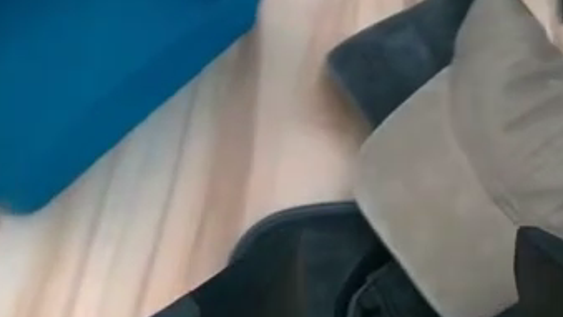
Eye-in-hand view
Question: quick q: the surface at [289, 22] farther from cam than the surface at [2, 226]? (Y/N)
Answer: Y

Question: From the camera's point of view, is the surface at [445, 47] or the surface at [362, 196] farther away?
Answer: The surface at [445, 47]

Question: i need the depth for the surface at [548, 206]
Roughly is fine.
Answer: 31 cm

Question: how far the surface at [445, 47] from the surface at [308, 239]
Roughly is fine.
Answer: 18 cm

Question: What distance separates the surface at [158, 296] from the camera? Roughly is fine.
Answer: 35 cm

